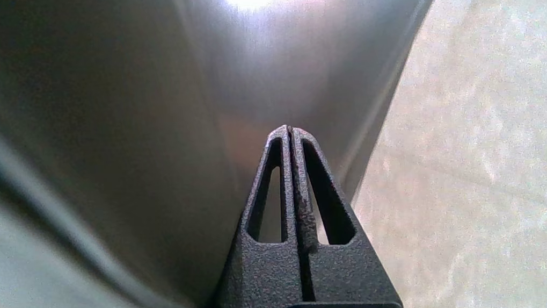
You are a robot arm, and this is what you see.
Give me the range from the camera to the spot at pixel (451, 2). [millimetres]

approximately 1391mm

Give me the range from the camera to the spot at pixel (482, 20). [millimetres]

approximately 1311mm

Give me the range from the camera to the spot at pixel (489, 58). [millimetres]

approximately 1166mm

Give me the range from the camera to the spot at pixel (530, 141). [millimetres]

approximately 939mm

